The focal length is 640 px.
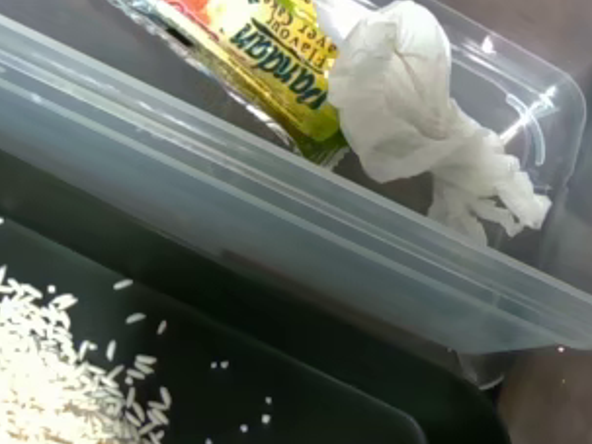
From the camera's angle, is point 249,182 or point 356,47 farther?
point 356,47

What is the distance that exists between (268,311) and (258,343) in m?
0.015

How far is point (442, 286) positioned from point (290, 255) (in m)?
0.046

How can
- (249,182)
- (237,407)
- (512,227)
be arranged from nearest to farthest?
(249,182) → (237,407) → (512,227)

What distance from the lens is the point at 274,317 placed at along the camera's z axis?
0.207 metres

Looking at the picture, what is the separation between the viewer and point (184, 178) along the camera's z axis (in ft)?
0.504

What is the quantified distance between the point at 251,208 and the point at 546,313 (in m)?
0.071

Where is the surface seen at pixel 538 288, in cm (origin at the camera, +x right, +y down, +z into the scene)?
(5.1, 1.4, 13.0)

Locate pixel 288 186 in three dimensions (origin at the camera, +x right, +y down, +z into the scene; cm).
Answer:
(-0.1, -0.7, 13.2)

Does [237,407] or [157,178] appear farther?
[237,407]

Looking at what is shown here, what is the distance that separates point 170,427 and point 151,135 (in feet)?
0.338

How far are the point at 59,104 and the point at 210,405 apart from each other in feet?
0.350

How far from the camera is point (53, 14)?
0.234 meters

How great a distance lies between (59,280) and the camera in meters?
0.208

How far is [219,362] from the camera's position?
209 millimetres

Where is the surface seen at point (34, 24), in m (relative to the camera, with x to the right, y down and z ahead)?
(-0.091, -0.069, 0.231)

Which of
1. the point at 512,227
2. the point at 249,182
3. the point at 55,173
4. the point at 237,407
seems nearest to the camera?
the point at 249,182

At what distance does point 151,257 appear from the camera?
20.2cm

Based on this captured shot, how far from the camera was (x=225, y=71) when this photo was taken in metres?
0.219

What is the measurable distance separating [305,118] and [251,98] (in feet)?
0.064

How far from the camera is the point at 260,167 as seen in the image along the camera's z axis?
132 mm

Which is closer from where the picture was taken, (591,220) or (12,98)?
(12,98)

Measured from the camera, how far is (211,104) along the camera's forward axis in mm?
225
